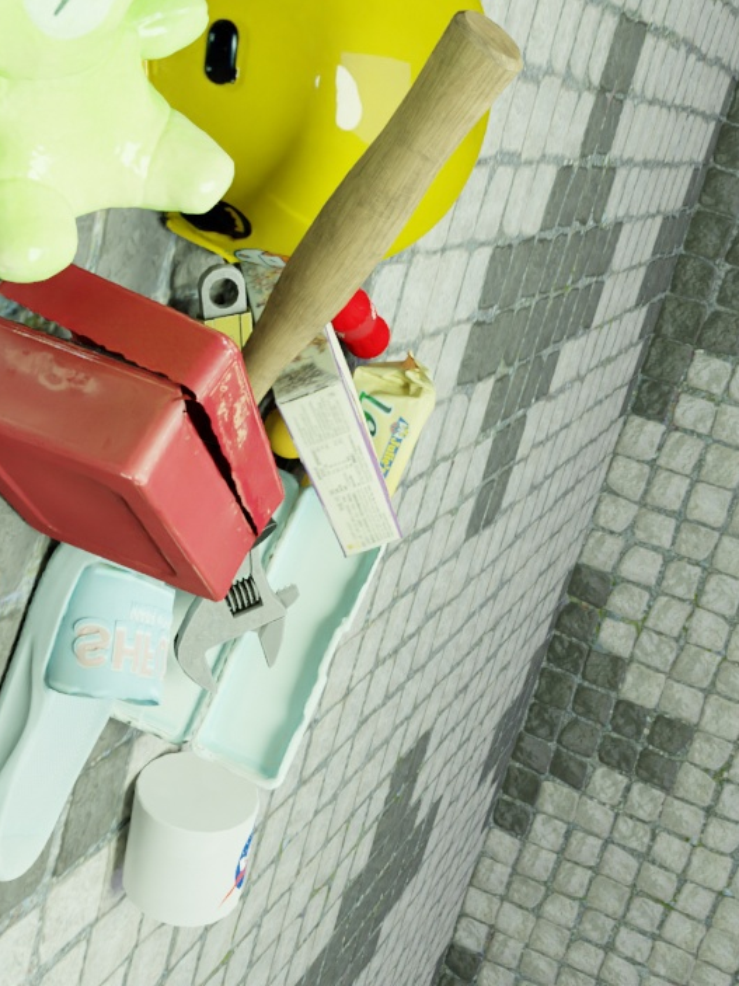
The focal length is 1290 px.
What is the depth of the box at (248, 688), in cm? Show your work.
Edges: (309, 486), (115, 719)
Actual size ≈ 20.0 cm
Size in pixels = sqrt((309 - 115)^2 + (719 - 486)^2) = 303 px
Depth = focal length * actual size / size in pixels = 1290 * 20.0 / 303 = 85.1 cm
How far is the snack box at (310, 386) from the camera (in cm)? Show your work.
Edges: (264, 256), (368, 552)
Actual size ≈ 19.5 cm
Size in pixels = sqrt((368 - 264)^2 + (552 - 256)^2) = 314 px
Depth = focal length * actual size / size in pixels = 1290 * 19.5 / 314 = 80.1 cm
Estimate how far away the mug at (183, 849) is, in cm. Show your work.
Edges: (191, 751), (191, 927)
Actual size ≈ 13.4 cm
Size in pixels = 927 - 751 = 176 px
Depth = focal length * actual size / size in pixels = 1290 * 13.4 / 176 = 98.2 cm
